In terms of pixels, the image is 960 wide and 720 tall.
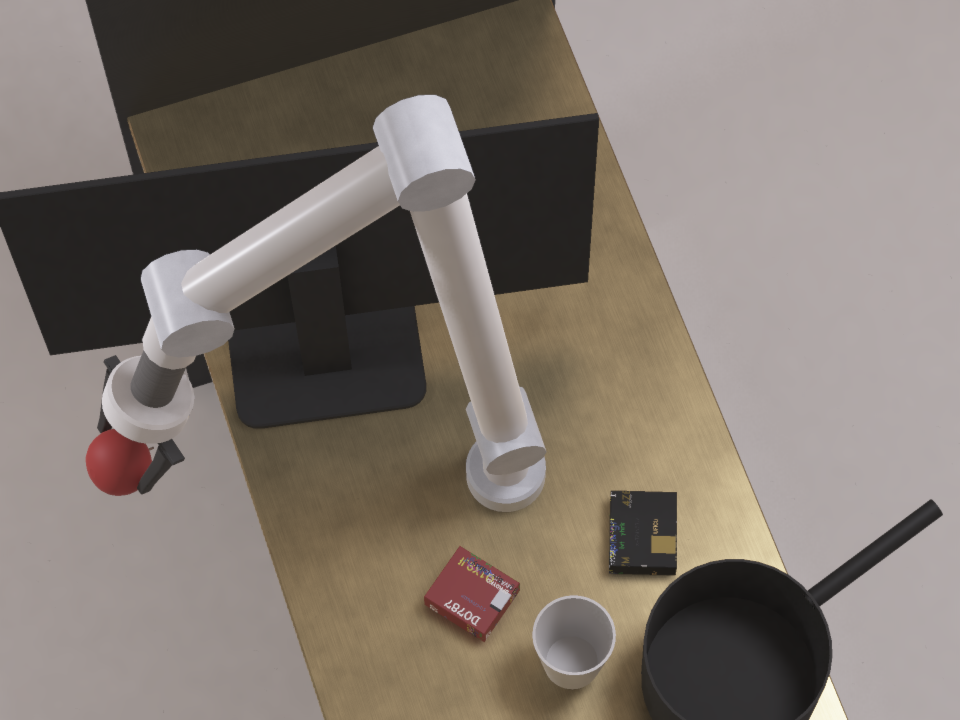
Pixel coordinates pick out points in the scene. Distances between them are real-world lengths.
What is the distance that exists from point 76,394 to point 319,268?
123.0 cm

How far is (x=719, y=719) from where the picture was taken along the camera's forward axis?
9.393 ft

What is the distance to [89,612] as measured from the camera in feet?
12.418

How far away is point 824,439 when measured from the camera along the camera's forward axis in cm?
388.5

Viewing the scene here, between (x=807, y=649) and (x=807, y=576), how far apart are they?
91.1cm

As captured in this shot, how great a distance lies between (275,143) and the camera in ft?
10.371

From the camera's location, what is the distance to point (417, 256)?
112.07 inches

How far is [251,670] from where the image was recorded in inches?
147.55

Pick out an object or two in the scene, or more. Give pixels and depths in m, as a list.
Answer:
- box [472,593]: 2.898 m

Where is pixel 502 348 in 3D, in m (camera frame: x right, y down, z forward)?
(0.022, -0.011, 2.612)

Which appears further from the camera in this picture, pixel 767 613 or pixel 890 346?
pixel 890 346

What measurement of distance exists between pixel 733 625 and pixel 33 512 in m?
1.329

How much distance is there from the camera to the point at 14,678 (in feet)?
12.289

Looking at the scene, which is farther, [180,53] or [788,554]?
[788,554]

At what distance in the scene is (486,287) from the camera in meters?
2.476

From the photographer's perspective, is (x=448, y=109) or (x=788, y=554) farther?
(x=788, y=554)

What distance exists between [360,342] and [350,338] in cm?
1.3

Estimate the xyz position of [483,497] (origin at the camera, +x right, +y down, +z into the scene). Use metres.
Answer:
(0.004, 0.154, 2.943)
